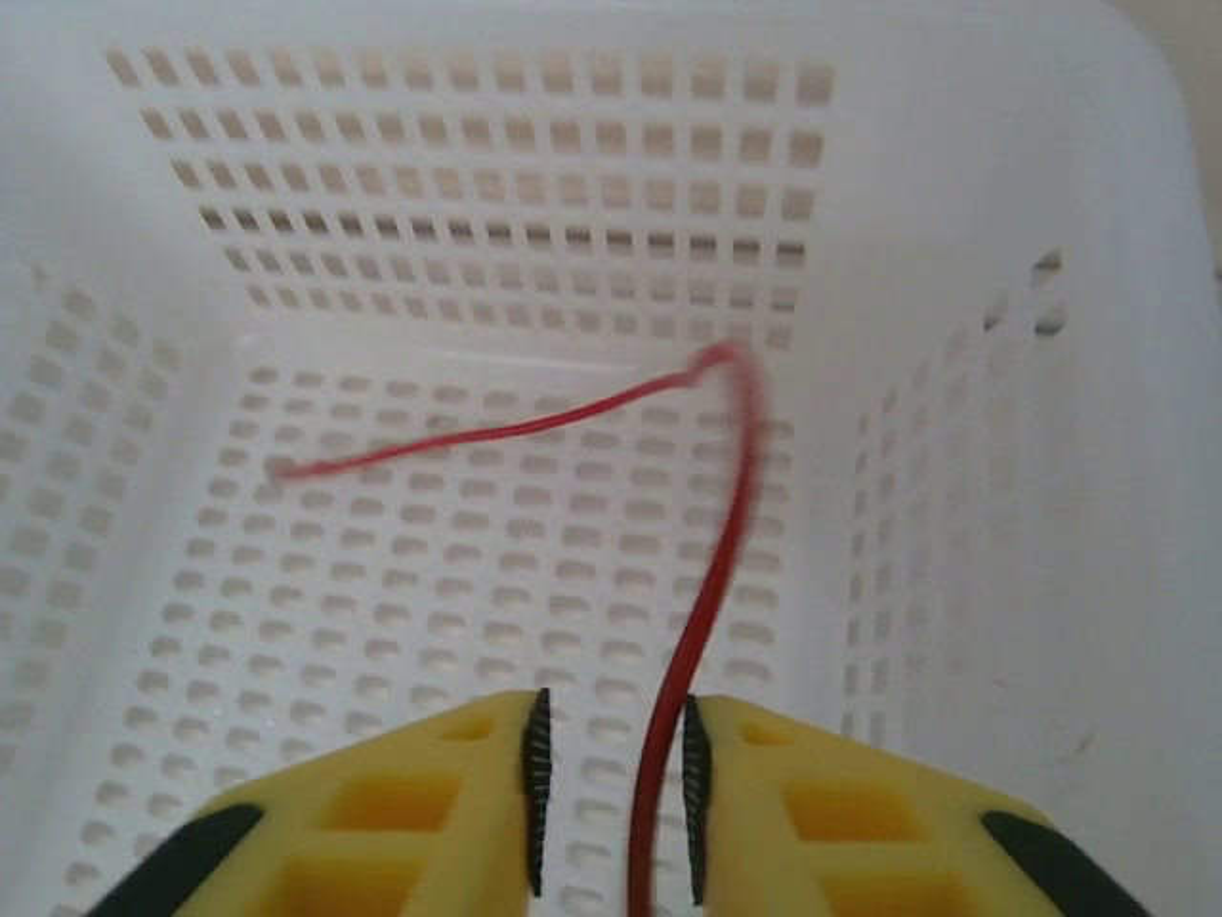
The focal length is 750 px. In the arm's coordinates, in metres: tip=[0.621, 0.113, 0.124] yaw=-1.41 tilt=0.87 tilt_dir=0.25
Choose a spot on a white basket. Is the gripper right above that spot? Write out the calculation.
White basket: at (337, 228)
Going straight down, the gripper lands at: (658, 749)
Gap right in the image ≈ -0.081 m
Gap up in the image ≈ 0.130 m
Image right, in the arm's axes = (cos(yaw), sin(yaw)) = (cos(-1.41), sin(-1.41)) = (0.160, -0.987)
Image up, in the arm's axes = (-sin(yaw), cos(yaw)) = (0.987, 0.160)
Move = gap right × image right + gap up × image up = -0.081 × (0.160, -0.987) + 0.130 × (0.987, 0.160) = (0.115, 0.101) m
Target = tip + move = (0.621, 0.113) + (0.115, 0.101) = (0.736, 0.214) m
Length of the move = √(0.115² + 0.101²) = 0.153 m
Lined up (within 0.02 m)? 0.153 ≥ 0.02, so no
